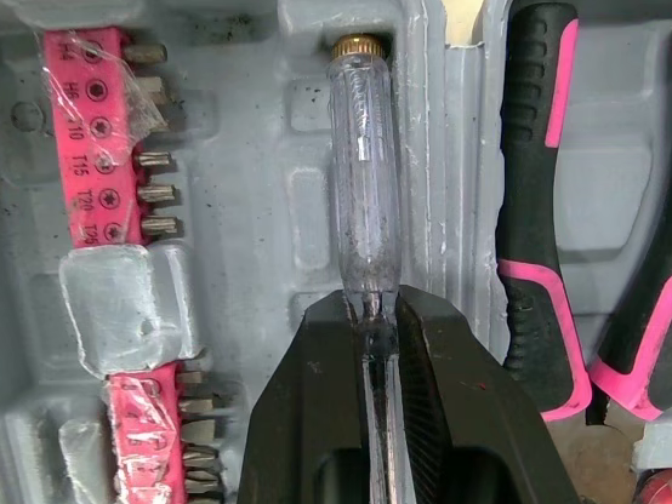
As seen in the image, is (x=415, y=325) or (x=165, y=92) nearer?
(x=415, y=325)

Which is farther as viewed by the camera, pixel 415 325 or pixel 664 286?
pixel 664 286

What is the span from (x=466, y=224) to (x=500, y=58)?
0.119ft

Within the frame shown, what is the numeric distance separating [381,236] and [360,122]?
0.024 meters

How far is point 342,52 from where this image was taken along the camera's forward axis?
10.2 cm

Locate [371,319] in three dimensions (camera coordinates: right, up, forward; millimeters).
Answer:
(7, -14, 98)

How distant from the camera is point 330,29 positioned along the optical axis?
10.1 cm

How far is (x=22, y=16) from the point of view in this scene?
3.80 inches

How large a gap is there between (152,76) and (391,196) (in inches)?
2.36

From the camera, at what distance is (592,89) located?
0.112 m

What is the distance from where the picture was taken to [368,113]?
10.0 cm

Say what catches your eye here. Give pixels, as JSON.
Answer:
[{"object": "clear screwdriver", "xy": [359, 179]}]

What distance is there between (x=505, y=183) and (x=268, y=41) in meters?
0.063

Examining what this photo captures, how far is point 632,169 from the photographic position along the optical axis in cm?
11.3

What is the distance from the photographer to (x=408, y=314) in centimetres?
8.6

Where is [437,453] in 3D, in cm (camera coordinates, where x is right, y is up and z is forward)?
(1.3, -2.6, 6.1)

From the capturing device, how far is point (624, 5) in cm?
10.6
